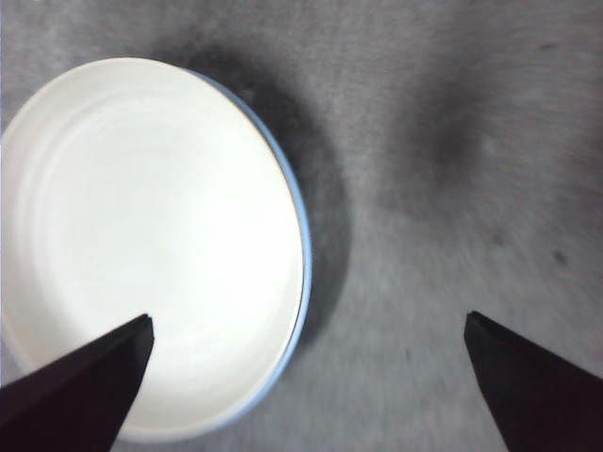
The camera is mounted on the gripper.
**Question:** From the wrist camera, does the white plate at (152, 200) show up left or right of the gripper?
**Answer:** Left, no doubt.

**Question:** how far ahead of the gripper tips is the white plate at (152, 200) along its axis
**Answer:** About 13.3 cm.

